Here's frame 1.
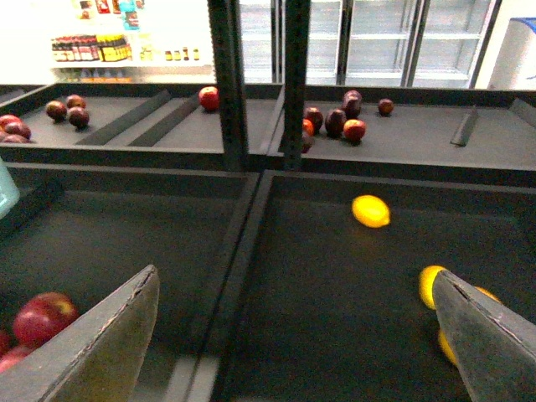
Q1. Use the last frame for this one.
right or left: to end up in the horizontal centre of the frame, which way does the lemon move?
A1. left

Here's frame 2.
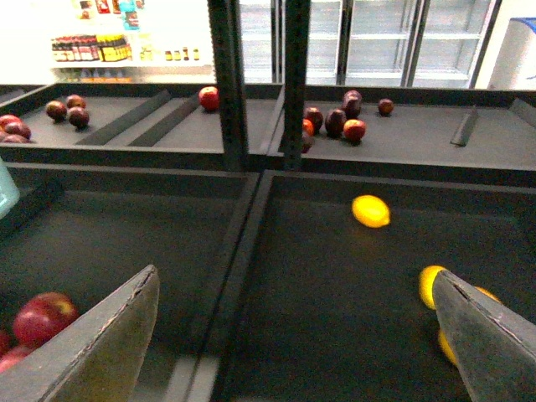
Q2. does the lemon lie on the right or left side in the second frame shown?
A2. right

